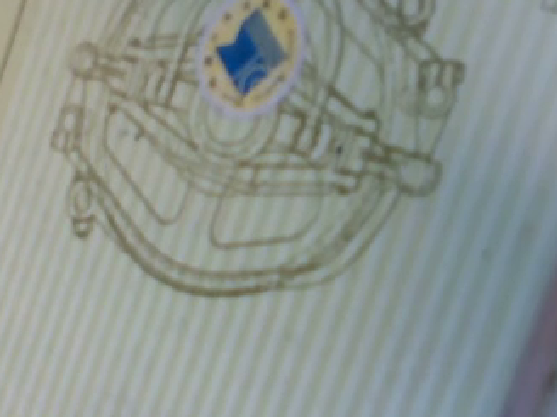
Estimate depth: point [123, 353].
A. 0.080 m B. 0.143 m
B
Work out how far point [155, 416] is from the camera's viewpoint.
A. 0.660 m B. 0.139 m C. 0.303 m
B
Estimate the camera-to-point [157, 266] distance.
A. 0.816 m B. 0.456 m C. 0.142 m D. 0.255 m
C
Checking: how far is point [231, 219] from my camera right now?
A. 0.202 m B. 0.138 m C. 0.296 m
B
